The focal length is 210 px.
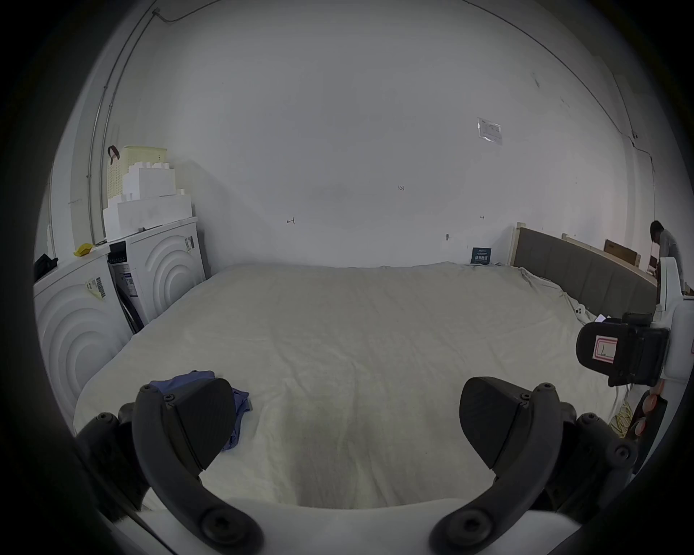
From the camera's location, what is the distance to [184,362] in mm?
414

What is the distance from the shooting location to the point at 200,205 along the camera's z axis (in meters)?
1.070

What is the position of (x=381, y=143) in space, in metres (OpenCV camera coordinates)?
(0.194, -0.775, 1.007)

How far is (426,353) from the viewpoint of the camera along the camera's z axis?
1.653 ft

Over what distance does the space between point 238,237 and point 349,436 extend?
1.244 m

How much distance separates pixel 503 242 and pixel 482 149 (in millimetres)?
700

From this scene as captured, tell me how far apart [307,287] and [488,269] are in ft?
3.636

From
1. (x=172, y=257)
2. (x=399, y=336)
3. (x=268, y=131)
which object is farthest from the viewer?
(x=268, y=131)

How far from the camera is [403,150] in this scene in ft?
3.359

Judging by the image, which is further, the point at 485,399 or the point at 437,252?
the point at 437,252

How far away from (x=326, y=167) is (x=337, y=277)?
0.630 m

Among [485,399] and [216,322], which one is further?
[216,322]

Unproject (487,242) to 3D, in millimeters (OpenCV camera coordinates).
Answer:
(1006, -257, 1246)

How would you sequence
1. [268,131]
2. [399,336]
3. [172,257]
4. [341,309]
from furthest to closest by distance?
1. [268,131]
2. [172,257]
3. [341,309]
4. [399,336]

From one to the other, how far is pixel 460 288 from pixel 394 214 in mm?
579

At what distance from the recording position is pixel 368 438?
29.7 cm

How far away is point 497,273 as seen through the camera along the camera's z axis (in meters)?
1.041

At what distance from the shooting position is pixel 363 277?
102.3 cm

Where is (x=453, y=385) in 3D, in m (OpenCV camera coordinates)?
(0.248, 0.250, 0.396)

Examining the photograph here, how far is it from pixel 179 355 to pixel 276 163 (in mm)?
1068

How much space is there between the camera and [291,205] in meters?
1.123

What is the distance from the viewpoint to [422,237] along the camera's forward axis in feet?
4.011

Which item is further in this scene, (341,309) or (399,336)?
(341,309)
